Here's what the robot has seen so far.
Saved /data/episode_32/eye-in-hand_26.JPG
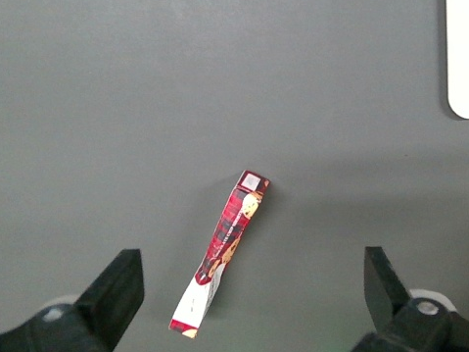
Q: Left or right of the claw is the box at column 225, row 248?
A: left
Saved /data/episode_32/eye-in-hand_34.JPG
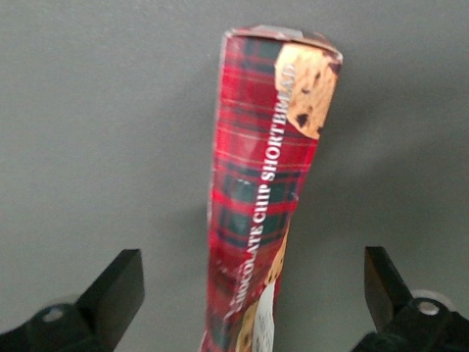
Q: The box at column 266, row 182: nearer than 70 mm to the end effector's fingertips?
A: yes
